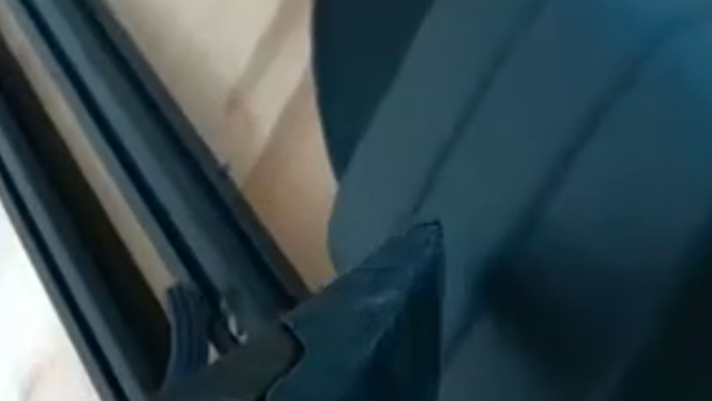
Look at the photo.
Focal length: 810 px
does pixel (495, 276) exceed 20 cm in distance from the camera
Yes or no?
no
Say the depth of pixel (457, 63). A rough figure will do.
12 cm from the camera.
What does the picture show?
A blurry, tilted close-up shows dark parallel rails meeting a dark angular piece, next to a large blue-grey surface with lengthwise lines and a beige background.
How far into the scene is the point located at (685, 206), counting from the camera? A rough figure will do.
About 8 cm.
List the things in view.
Dark rails, a dark angular piece, a lined blue-grey surface, a beige background
